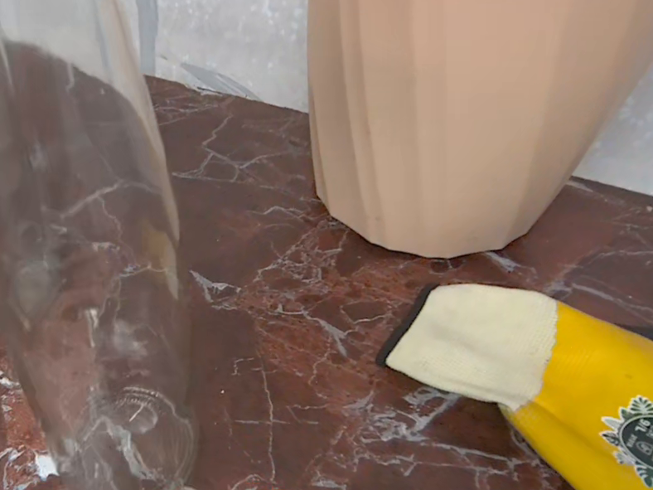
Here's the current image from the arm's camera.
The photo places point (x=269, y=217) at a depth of 422 millimeters.
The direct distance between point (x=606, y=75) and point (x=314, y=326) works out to 181 millimeters.
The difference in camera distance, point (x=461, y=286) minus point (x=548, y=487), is 62 millimeters.
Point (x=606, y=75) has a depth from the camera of 321 millimeters.
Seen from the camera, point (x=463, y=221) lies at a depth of 380 millimeters.
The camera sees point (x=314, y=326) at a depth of 352 millimeters.
